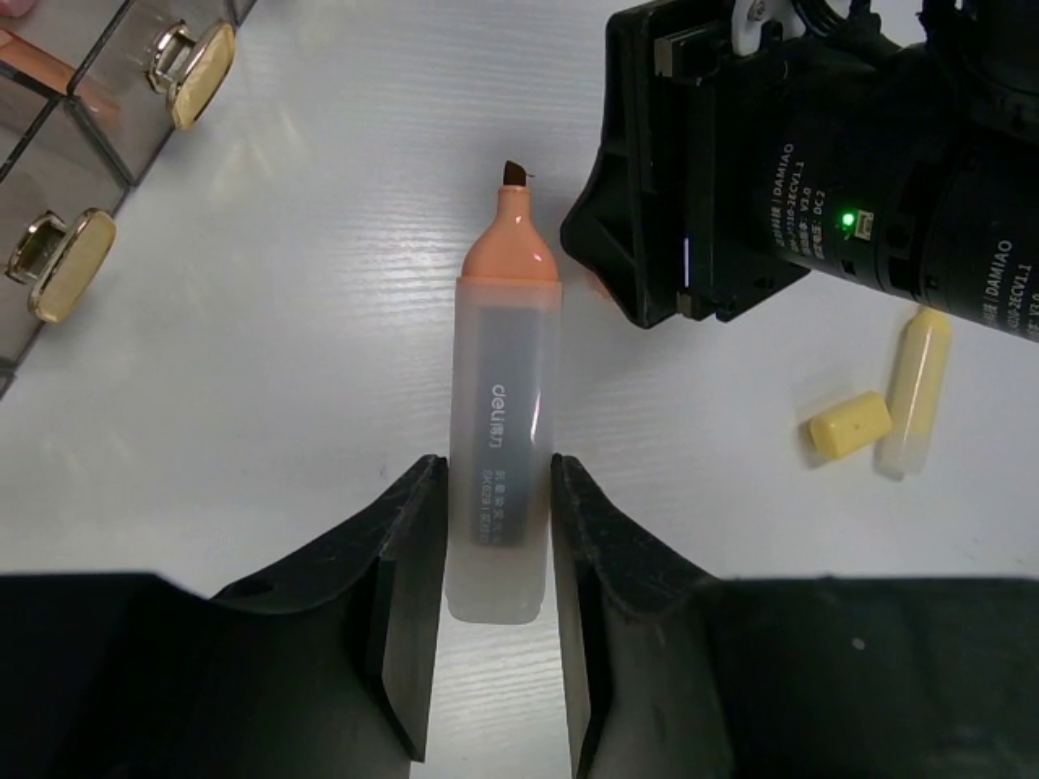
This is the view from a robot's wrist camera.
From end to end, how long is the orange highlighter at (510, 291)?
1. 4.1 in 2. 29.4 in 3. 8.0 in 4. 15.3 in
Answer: 1
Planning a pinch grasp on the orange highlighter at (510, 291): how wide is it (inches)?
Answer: 0.9 in
